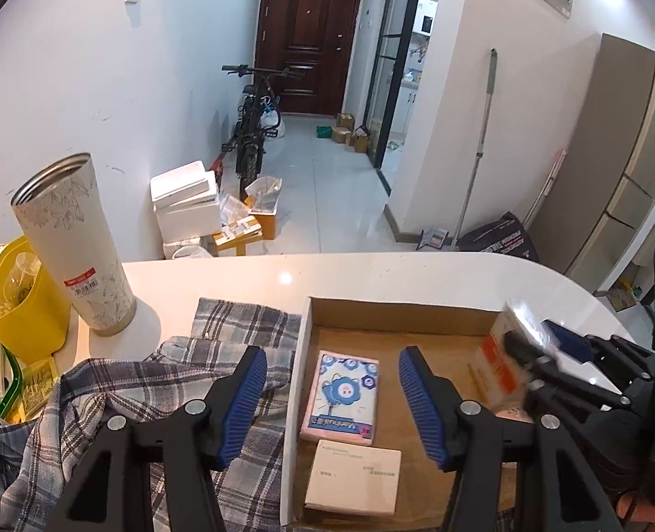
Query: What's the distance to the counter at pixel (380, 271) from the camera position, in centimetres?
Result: 34.7 centimetres.
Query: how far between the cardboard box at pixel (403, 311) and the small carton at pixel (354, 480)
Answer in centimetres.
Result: 15.5 centimetres.
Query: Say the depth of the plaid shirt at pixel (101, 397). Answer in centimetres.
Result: 14.2 centimetres.
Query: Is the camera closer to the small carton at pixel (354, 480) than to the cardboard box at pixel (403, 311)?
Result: Yes.
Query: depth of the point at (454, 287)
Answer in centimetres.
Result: 34.3 centimetres.
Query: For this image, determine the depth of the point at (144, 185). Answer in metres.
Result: 0.988 metres.
